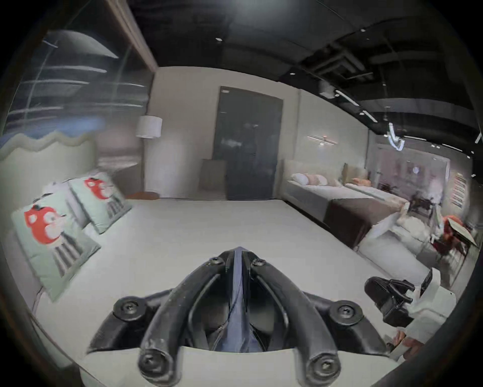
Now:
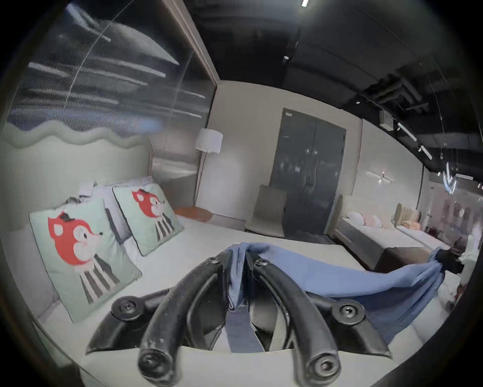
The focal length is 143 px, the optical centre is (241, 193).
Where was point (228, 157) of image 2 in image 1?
[169, 139]
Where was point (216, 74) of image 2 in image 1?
[154, 61]
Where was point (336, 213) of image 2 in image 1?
[280, 177]
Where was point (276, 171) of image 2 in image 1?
[217, 146]
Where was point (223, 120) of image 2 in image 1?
[162, 105]
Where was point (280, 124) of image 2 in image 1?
[218, 101]
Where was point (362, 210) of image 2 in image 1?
[306, 172]
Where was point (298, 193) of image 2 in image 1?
[241, 164]
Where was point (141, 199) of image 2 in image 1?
[92, 185]
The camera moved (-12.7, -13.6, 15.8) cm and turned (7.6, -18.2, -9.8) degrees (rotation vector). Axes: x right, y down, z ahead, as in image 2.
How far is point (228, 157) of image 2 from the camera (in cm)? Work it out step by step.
In image 1: (169, 139)
Lens distortion: too large to triangulate
Estimated depth ≈ 260.3 cm
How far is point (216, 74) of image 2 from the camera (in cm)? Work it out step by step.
In image 1: (154, 61)
Lens distortion: too large to triangulate
Estimated depth ≈ 207.6 cm
